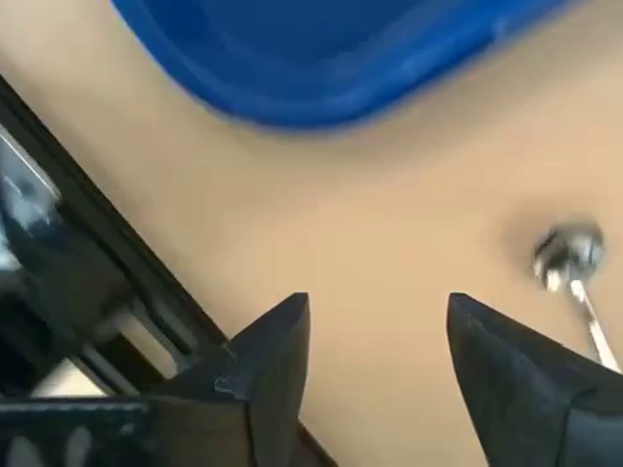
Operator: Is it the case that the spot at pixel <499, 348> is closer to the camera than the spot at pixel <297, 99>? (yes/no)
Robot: yes
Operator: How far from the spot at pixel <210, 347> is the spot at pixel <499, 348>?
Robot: around 7.9 inches
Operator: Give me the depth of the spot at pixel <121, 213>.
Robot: around 8.7 inches
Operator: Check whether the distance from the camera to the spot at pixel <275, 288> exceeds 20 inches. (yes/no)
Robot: no
